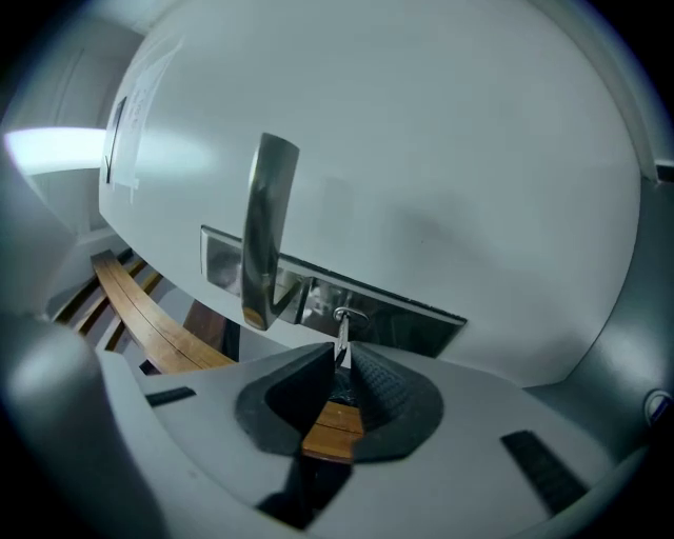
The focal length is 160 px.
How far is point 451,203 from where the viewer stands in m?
0.114

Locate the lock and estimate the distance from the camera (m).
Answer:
(349, 315), 0.159 m

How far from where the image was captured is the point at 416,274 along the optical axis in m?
0.140

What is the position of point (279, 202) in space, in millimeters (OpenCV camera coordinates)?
(-37, -40, 91)

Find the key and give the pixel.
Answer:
(340, 342)

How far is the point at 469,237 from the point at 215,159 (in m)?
0.271

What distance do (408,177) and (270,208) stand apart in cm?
10.8

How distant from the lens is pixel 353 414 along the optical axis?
0.369 m

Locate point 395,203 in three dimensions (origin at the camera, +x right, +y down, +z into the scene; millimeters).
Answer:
(47, -53, 123)

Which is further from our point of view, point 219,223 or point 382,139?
point 219,223

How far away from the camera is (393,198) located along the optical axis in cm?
12.2

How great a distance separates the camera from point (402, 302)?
0.490 feet

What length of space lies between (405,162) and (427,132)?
3.5cm

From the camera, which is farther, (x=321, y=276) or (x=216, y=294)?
(x=216, y=294)

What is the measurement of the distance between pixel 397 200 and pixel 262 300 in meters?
0.131

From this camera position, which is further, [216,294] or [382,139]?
[216,294]

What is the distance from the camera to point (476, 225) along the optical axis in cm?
11.6

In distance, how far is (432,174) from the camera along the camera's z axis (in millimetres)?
110

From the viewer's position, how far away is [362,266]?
5.71 inches
